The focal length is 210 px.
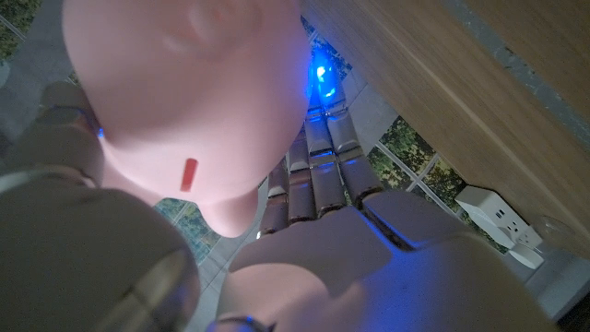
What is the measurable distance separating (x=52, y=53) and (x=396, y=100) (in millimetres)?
868

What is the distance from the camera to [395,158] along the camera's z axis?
48.5 cm

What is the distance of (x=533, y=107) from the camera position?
23.4cm

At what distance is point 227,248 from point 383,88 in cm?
50.1

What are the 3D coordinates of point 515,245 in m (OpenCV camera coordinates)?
(0.402, 0.123, 0.369)

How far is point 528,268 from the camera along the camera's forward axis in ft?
1.492

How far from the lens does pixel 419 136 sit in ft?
1.575

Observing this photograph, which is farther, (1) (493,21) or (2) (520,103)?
(2) (520,103)

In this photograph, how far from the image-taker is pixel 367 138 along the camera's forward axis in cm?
48.5

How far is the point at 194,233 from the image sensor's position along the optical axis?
52.3 centimetres

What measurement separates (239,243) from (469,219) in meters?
0.555

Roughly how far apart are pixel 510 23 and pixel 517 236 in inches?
16.28

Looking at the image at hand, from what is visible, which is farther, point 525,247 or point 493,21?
point 525,247

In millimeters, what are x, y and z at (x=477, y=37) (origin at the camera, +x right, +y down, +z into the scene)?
(203, -133, 224)

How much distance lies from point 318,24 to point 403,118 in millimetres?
273

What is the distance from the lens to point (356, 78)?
0.482 meters

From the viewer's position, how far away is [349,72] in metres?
0.482

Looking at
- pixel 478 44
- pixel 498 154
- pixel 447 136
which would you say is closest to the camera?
pixel 478 44

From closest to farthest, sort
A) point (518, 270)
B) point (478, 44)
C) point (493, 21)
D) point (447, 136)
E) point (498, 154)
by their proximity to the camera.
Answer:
point (493, 21), point (478, 44), point (498, 154), point (447, 136), point (518, 270)

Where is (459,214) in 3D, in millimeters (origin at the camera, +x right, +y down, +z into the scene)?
(402, 95, 490)

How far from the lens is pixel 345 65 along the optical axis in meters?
0.482

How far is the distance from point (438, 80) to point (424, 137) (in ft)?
0.615

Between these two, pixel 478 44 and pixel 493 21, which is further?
pixel 478 44
